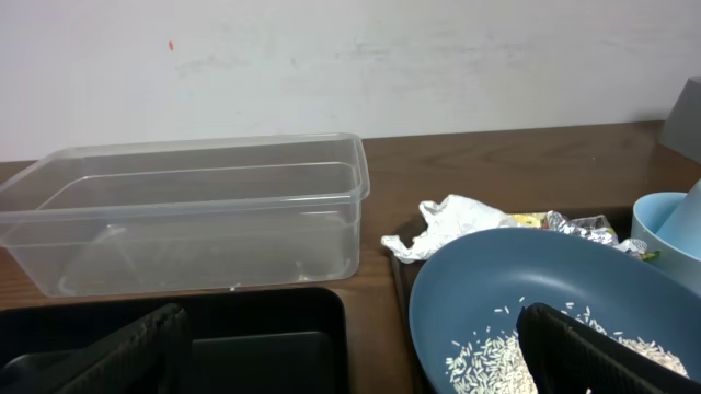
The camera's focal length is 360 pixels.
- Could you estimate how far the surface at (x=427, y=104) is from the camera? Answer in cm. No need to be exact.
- Approximately 60 centimetres.
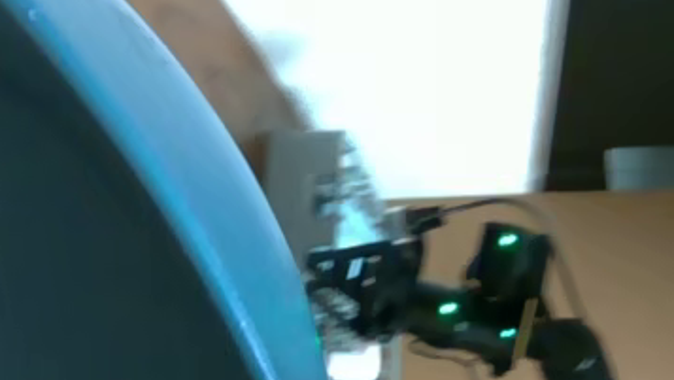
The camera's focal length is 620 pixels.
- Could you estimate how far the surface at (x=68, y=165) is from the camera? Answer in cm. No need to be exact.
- Approximately 12 centimetres.
